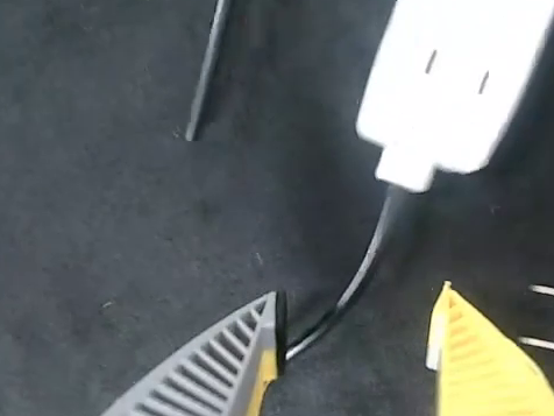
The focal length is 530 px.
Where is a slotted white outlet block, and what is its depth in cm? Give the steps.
Pixel: (467, 54)
Endpoints: (385, 32), (526, 86)
Apparent span = sqrt((526 - 385)^2 + (86 - 32)^2) = 151 px
True span: about 3.2 cm
Distance from the camera = focal length * true span / apparent span = 530 * 3.2 / 151 = 11.2 cm
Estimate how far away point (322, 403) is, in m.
0.148
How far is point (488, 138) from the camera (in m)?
0.113
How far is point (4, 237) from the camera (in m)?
0.149
